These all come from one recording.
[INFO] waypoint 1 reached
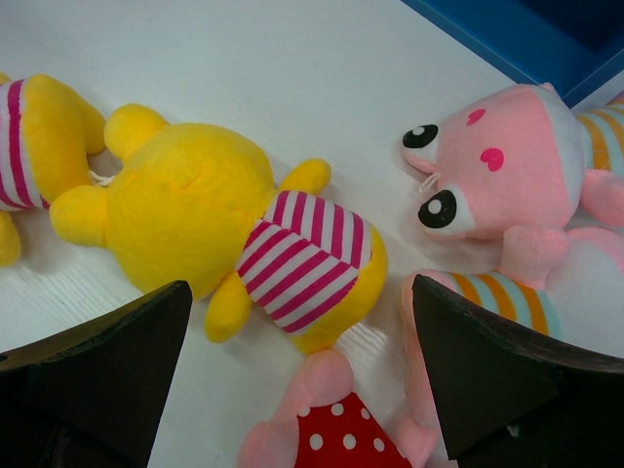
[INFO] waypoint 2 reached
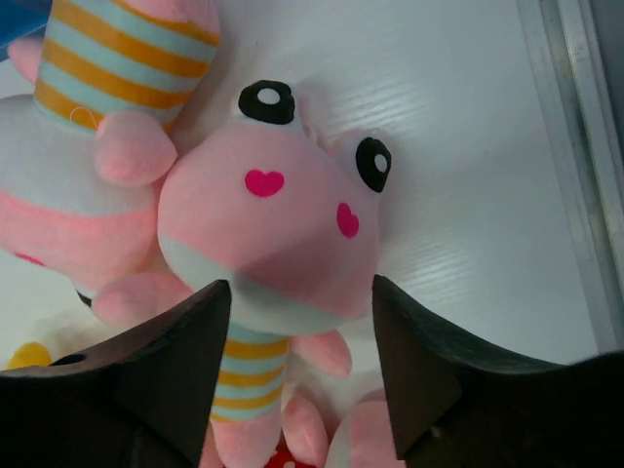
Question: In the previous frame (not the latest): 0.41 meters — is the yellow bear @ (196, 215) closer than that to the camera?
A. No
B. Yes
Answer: B. Yes

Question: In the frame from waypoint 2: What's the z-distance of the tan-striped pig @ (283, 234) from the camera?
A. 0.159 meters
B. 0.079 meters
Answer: A. 0.159 meters

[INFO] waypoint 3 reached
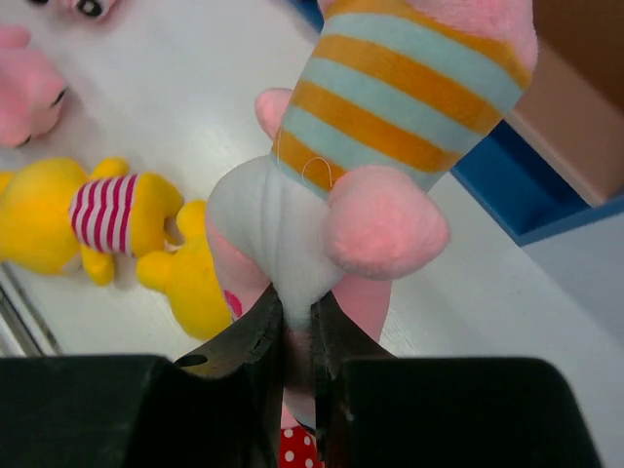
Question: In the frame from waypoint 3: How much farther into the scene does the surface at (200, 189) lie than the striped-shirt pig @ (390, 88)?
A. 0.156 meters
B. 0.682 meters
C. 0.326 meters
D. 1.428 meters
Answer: C. 0.326 meters

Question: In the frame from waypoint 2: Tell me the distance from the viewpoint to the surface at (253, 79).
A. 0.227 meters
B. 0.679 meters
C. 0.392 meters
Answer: A. 0.227 meters

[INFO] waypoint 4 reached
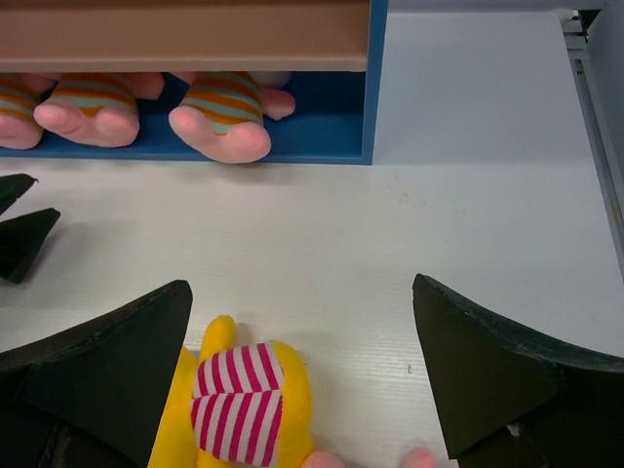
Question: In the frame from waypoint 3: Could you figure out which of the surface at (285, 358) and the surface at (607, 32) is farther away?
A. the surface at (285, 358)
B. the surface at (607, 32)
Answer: B. the surface at (607, 32)

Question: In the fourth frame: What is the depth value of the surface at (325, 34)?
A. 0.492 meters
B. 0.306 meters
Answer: B. 0.306 meters

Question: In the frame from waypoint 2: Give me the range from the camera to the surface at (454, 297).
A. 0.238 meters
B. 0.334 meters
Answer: A. 0.238 meters

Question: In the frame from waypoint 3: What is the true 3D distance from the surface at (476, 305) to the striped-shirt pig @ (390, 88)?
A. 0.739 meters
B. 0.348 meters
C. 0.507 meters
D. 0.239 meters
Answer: B. 0.348 meters

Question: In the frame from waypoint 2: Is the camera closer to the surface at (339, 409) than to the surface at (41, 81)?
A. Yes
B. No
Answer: B. No

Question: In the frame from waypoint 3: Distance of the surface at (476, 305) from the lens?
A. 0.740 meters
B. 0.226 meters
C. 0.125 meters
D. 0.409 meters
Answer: D. 0.409 meters

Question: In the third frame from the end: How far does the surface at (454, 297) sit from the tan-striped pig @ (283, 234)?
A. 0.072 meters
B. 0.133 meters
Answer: B. 0.133 meters

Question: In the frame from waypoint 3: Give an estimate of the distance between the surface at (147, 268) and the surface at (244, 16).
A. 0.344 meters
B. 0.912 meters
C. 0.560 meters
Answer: A. 0.344 meters

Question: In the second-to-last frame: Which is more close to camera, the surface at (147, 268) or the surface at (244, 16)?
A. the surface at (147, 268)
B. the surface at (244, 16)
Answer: A. the surface at (147, 268)

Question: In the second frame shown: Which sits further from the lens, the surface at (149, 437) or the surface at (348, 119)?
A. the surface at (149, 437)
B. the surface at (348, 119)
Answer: B. the surface at (348, 119)

